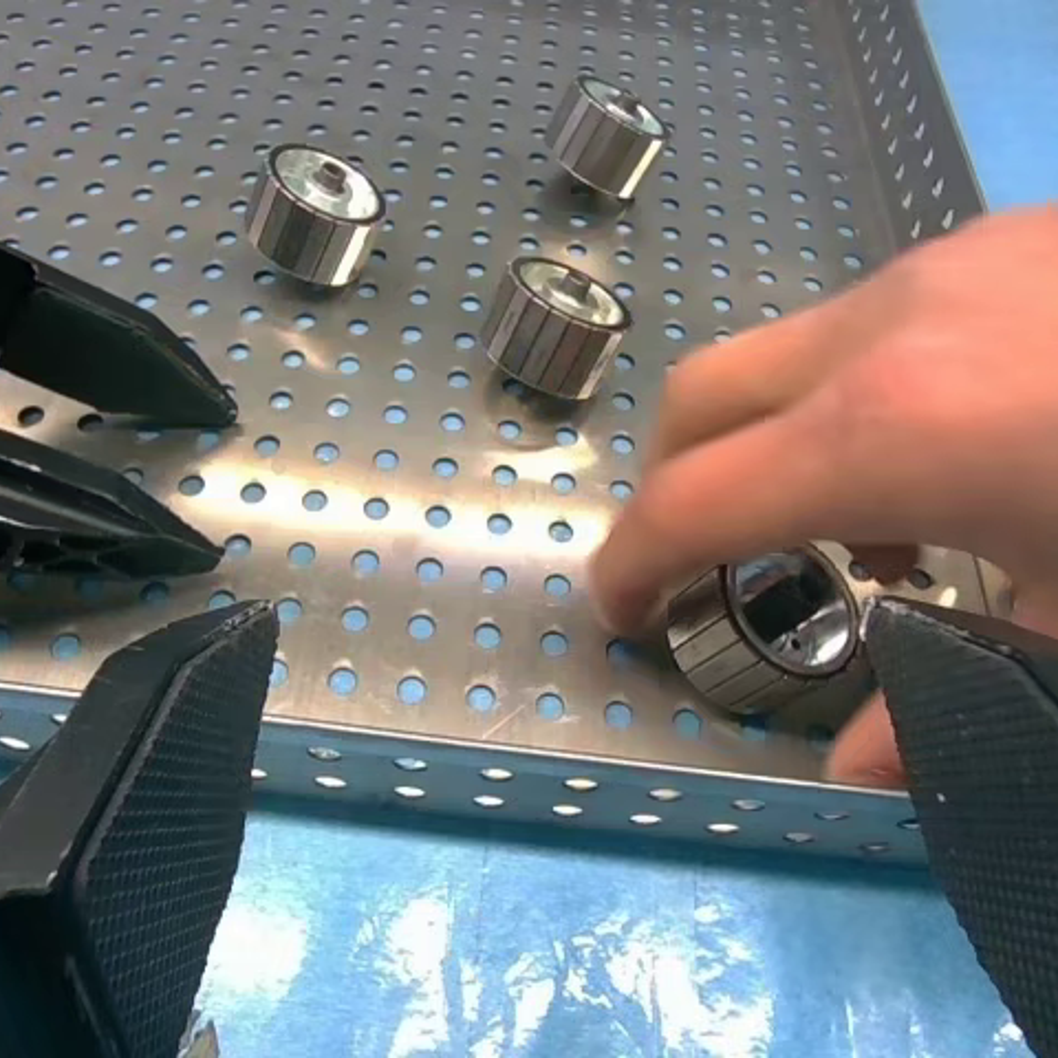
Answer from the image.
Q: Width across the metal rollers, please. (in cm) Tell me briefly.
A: Close to 3.4 cm.
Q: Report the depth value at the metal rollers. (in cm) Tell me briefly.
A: About 21.6 cm.
